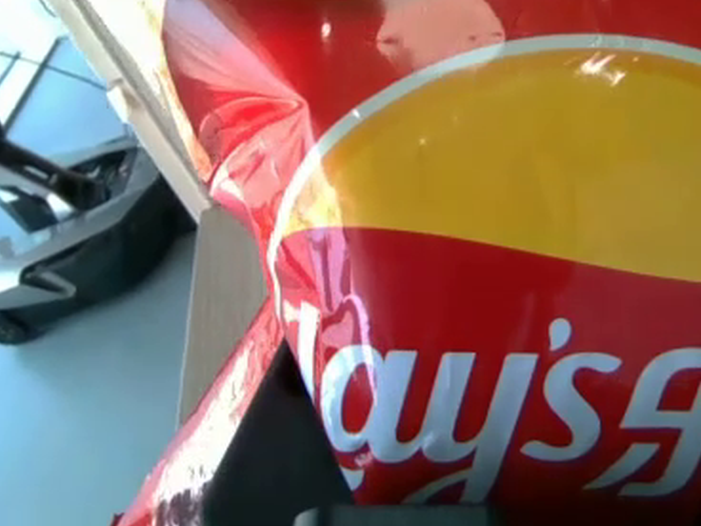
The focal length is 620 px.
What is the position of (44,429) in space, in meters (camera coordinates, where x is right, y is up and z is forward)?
(-0.620, -0.341, 1.398)

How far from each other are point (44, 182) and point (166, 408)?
0.67 meters

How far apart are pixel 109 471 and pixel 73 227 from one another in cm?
58.2

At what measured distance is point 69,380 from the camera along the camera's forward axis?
147.5 centimetres

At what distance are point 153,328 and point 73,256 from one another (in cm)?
24.3

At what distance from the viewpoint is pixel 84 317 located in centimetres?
160.4

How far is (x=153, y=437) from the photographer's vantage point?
1276 millimetres

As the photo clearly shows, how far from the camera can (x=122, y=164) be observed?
5.466 ft

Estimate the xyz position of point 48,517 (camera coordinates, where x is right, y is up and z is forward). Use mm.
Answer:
(-539, -460, 1238)

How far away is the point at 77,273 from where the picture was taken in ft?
5.03

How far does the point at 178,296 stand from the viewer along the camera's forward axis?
60.89 inches

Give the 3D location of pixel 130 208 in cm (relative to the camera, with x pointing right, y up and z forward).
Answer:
(-49.4, 12.6, 150.4)

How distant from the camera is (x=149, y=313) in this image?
1529 millimetres

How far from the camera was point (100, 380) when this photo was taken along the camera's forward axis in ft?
4.72

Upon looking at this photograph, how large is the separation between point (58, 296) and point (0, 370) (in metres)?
0.23

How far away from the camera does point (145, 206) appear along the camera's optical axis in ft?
5.02
